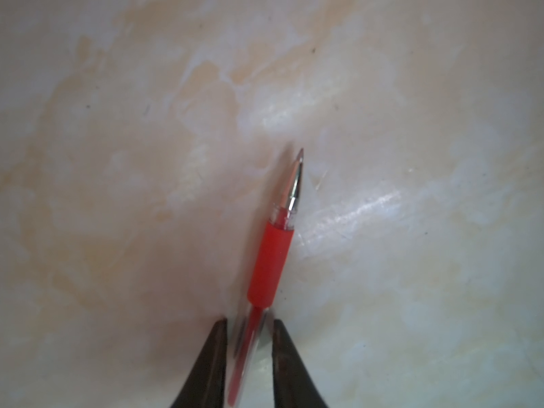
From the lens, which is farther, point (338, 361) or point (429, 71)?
point (338, 361)

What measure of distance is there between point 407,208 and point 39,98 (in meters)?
0.134

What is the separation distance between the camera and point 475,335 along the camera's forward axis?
0.119 meters

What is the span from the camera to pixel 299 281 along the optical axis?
0.316ft

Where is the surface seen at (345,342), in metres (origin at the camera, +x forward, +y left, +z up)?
(0.108, -0.033, -0.058)

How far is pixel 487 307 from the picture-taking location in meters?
0.115

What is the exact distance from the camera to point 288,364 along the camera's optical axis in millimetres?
70

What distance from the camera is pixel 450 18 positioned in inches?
3.16

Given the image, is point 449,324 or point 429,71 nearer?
point 429,71

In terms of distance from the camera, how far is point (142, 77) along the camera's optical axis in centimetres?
6.8

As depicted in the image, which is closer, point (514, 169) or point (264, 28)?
point (264, 28)

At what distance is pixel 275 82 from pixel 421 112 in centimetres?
5.3

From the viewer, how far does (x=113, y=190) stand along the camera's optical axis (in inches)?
2.96

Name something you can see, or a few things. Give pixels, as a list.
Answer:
- clear red pen [269, 261]

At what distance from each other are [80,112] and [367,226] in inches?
4.29

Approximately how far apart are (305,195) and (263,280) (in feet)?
0.109

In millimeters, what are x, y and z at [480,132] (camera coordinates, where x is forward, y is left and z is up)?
(93, -77, 25)

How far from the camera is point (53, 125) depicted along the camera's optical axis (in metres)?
0.067
